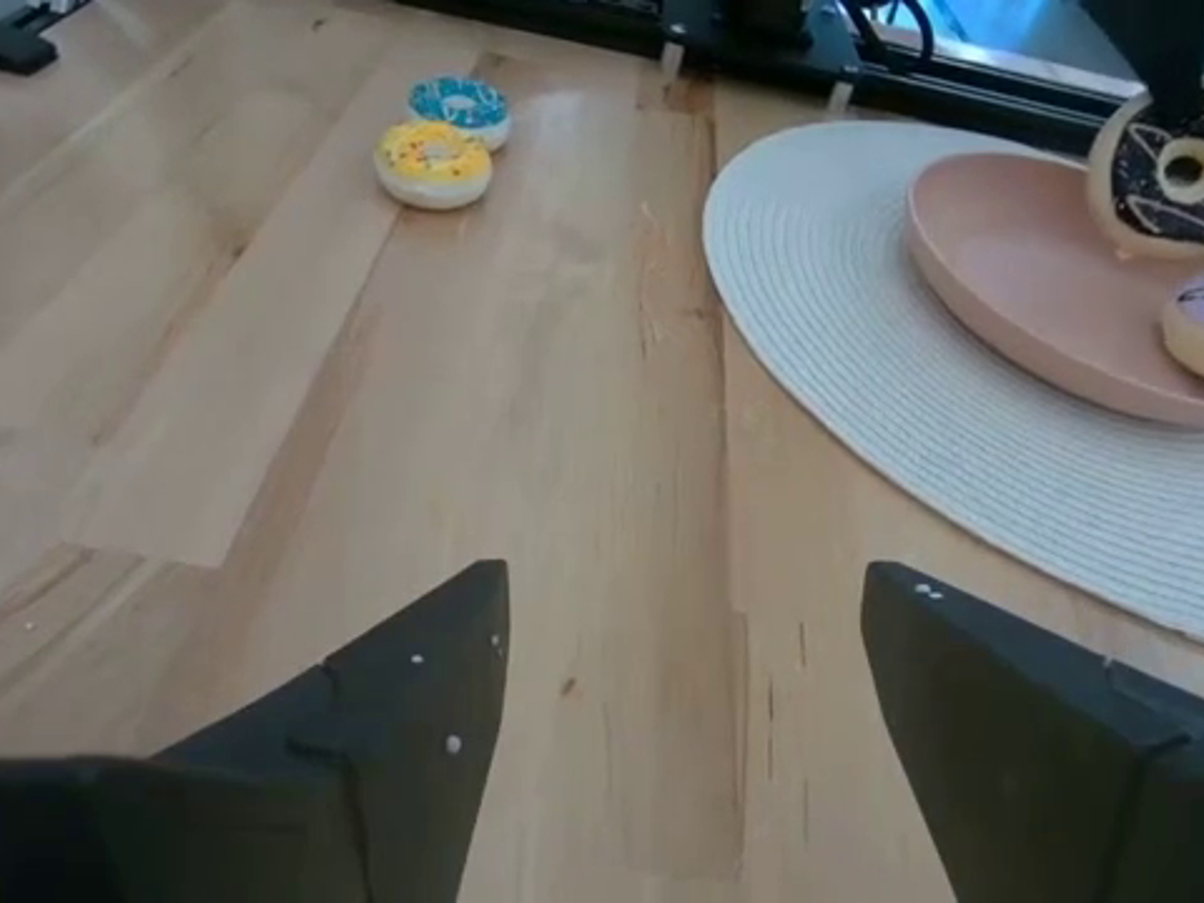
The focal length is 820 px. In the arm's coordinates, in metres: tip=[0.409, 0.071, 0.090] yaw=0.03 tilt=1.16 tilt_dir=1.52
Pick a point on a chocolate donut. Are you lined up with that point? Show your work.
Chocolate donut: pixel (1187, 184)
Going straight down, the gripper lands at: (584, 867)
Gap right in the image ~ 0.251 m
Gap up in the image ~ 0.280 m
Image right, in the arm's axes = (cos(yaw), sin(yaw)) = (cos(0.03), sin(0.03)) = (1.000, 0.030)
Image up, in the arm's axes = (-sin(yaw), cos(yaw)) = (-0.030, 1.000)
Move = gap right * image right + gap up * image up = 0.251 * (1.000, 0.030) + 0.280 * (-0.030, 1.000) = (0.243, 0.288) m
New position = tip + move = (0.409, 0.071) + (0.243, 0.288) = (0.652, 0.359) m
Length of the move = sqrt(0.243**2 + 0.288**2) = 0.377 m
Lined up (within 0.02 m)? 0.377 >= 0.02, so no
